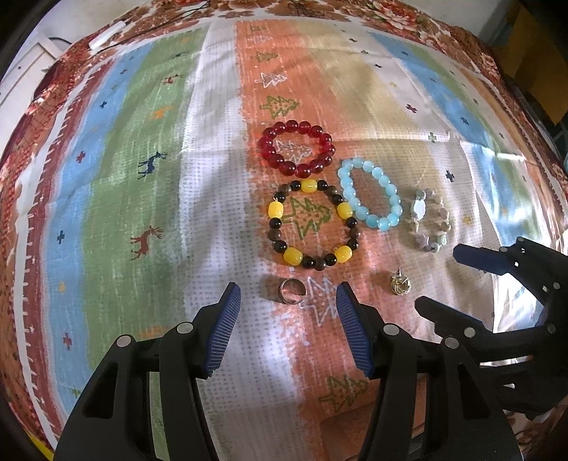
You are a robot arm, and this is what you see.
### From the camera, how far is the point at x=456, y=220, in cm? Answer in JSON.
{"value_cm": 19.2}

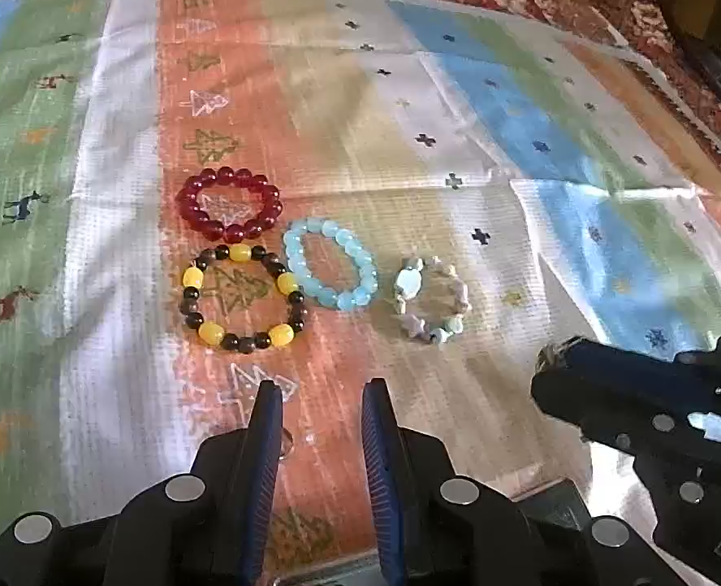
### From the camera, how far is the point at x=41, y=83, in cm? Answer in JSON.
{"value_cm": 35.6}

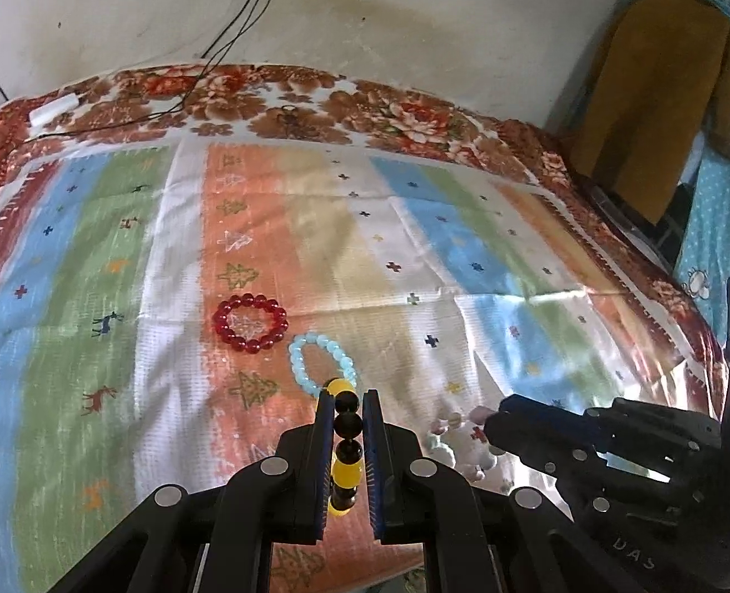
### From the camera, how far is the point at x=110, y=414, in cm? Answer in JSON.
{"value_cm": 20.5}

